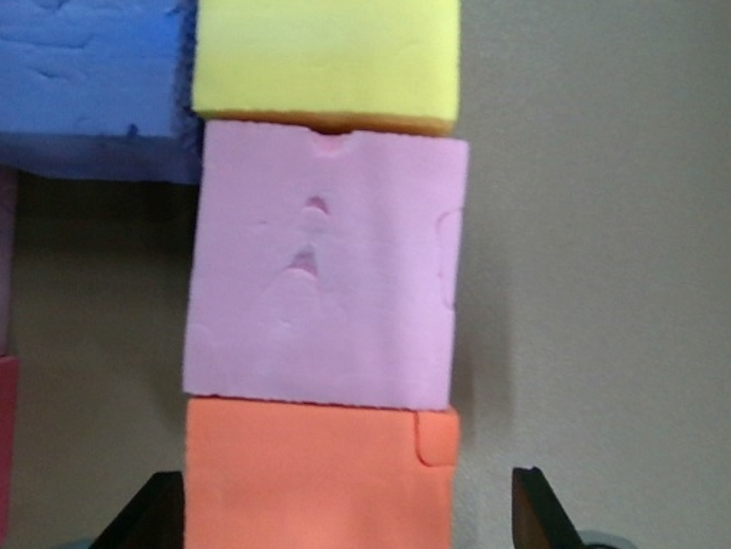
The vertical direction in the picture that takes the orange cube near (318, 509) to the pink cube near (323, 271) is up.
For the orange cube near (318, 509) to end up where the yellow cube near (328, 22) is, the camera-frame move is 0.2cm right, 10.8cm up and 0.1cm forward.
